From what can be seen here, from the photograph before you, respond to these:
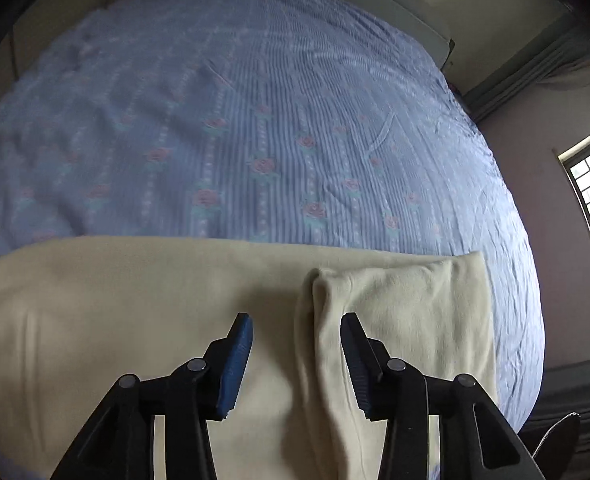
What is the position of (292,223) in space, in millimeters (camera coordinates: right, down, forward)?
(-3, -15, 216)

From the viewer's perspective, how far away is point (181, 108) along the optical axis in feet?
0.71

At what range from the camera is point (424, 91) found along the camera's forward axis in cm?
55.9

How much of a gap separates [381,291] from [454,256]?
0.18 m

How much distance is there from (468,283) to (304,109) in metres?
0.32

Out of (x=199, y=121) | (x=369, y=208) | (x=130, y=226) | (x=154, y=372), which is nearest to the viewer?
(x=154, y=372)

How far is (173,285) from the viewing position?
0.16 metres

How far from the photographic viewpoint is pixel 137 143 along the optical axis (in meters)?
0.18

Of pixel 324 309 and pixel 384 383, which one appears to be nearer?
pixel 384 383

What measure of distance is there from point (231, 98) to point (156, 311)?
239 mm

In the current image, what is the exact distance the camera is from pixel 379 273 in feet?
0.68

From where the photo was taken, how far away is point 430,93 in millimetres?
586

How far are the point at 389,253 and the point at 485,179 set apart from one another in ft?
1.72

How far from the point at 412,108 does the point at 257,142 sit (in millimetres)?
406

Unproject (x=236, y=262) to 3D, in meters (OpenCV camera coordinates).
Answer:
(-0.045, 0.017, 0.185)

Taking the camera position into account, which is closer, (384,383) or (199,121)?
(384,383)

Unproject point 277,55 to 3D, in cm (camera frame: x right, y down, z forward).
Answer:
(-3.0, -31.4, 32.6)

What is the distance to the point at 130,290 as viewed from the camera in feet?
0.47

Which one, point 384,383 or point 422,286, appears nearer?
point 384,383

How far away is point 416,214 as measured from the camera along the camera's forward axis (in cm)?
29.1

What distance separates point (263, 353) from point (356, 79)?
464 mm

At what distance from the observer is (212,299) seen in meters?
0.17

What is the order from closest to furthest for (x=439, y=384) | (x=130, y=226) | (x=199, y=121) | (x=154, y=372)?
1. (x=439, y=384)
2. (x=154, y=372)
3. (x=130, y=226)
4. (x=199, y=121)
